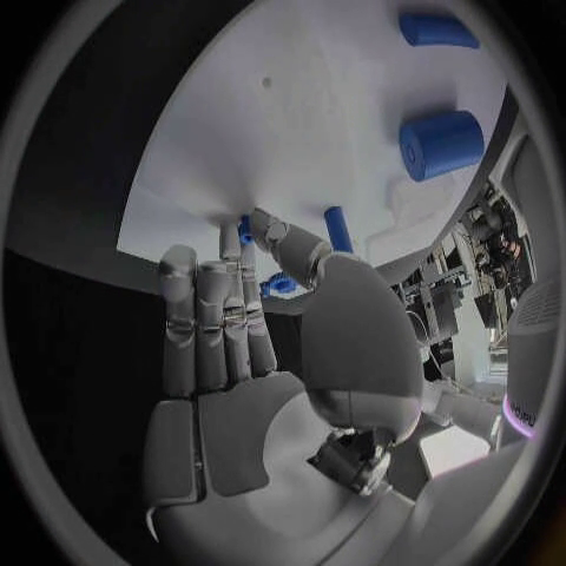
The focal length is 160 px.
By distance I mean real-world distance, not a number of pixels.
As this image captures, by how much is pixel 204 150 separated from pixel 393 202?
0.176 m

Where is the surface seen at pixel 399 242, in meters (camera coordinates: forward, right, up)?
(0.210, 0.195, 0.052)

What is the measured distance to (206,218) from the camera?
11.9cm

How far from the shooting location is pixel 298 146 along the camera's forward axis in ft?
0.267

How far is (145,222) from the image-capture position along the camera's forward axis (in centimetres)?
10.7

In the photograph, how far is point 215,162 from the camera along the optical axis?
0.257 feet

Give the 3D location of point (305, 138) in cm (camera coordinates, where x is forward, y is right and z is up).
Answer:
(7.7, 1.6, 6.7)

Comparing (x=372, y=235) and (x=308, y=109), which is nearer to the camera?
(x=308, y=109)

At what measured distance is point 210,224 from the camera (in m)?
0.129

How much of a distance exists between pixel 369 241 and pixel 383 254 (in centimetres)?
8.4

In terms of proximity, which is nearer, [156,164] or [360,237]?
[156,164]

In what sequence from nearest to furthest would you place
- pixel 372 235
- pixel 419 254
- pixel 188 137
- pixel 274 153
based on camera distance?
pixel 188 137 < pixel 274 153 < pixel 372 235 < pixel 419 254

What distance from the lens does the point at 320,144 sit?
8.2cm

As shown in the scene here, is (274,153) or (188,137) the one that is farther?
(274,153)

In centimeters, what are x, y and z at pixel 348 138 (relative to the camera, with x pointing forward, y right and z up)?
(7.9, 4.4, 7.3)

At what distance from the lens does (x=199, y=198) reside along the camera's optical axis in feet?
0.325

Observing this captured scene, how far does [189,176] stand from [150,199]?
0.043 m

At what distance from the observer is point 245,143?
73 millimetres

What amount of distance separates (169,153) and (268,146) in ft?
0.184

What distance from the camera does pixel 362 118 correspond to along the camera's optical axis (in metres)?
0.067

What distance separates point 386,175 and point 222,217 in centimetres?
14.4

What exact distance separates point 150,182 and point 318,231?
0.525 feet

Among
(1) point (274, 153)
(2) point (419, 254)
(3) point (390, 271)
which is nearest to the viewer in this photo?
(1) point (274, 153)
